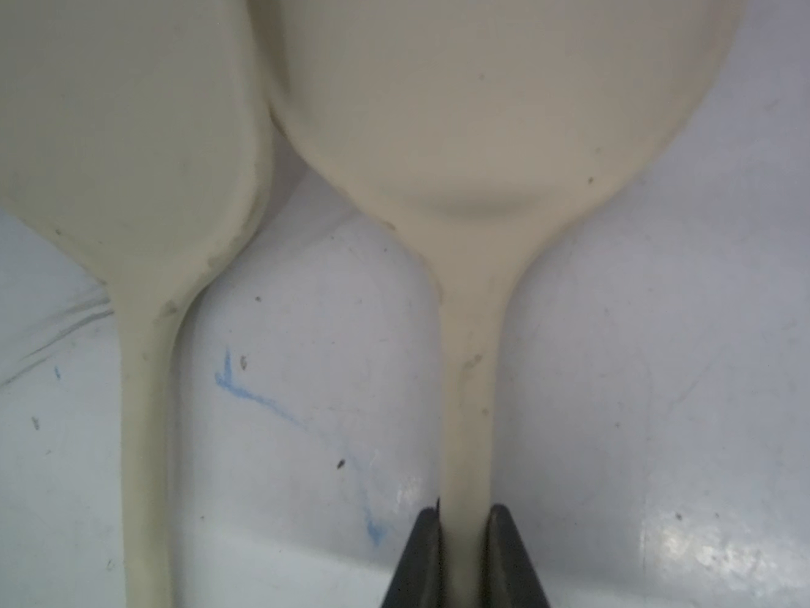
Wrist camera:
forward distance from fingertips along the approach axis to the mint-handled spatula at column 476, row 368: 9 millimetres.
